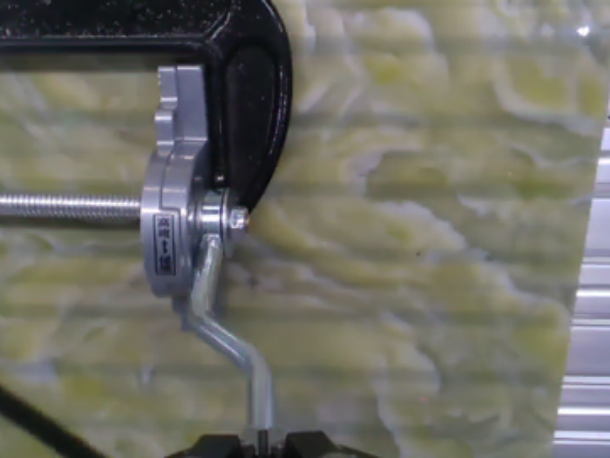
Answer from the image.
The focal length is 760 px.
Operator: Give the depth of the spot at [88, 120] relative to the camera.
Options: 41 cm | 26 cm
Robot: 41 cm
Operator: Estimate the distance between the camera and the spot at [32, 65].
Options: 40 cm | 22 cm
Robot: 40 cm
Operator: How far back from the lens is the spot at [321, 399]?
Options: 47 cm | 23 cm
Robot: 47 cm
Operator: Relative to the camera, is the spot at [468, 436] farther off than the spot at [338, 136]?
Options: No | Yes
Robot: Yes
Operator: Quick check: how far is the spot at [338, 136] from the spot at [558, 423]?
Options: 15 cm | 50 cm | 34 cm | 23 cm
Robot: 23 cm
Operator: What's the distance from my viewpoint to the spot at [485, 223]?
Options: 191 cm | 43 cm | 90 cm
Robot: 43 cm
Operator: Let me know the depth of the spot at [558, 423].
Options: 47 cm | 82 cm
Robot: 47 cm
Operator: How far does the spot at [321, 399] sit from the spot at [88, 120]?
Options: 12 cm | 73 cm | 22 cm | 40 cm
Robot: 22 cm
